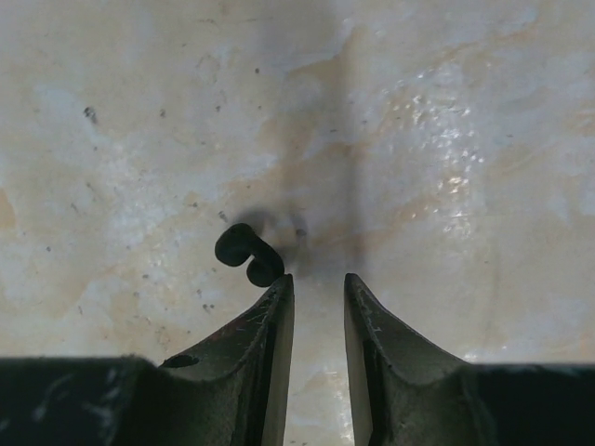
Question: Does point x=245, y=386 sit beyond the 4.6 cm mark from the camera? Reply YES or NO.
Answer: YES

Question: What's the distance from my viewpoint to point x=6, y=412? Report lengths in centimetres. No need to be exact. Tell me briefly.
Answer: From the lens, point x=6, y=412 is about 3 cm away.

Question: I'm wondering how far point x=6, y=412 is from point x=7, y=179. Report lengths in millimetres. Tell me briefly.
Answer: The Euclidean distance from point x=7, y=179 to point x=6, y=412 measures 154 mm.

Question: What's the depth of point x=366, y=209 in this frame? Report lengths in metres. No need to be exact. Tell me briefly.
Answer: The depth of point x=366, y=209 is 0.14 m.

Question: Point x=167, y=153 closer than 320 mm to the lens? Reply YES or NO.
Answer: YES

